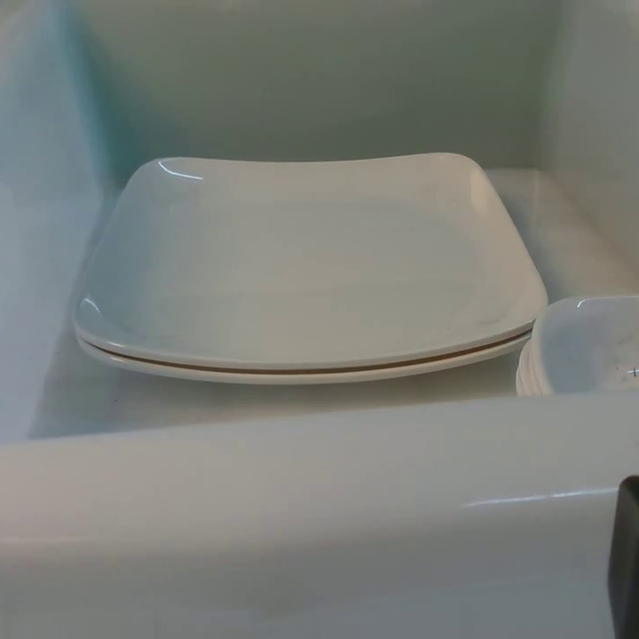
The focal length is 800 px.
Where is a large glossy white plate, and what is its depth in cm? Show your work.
Pixel: (277, 264)
Opposite edges: (88, 267), (530, 259)
Span in pixels = sqrt((530 - 88)^2 + (267 - 259)^2) = 442 px
Real span: about 24.6 cm
Depth = focal length * real span / span in pixels = 800 * 24.6 / 442 = 44.5 cm
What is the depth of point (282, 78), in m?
0.568
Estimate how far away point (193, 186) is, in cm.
55.1
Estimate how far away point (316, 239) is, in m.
0.502
